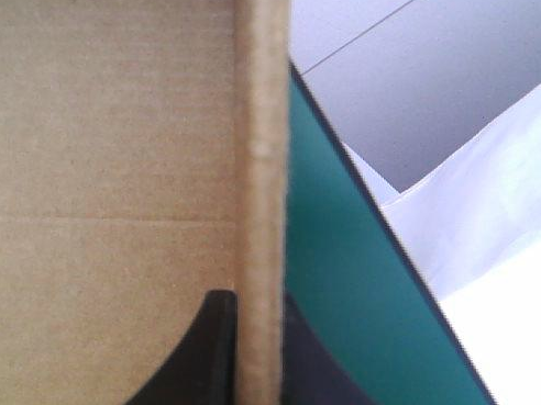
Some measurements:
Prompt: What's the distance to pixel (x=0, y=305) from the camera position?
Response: 6.9 inches.

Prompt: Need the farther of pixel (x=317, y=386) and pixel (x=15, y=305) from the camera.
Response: Pixel (x=15, y=305).

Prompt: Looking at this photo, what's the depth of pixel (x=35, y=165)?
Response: 6.5 inches.

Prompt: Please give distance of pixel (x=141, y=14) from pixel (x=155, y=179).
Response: 1.9 inches.

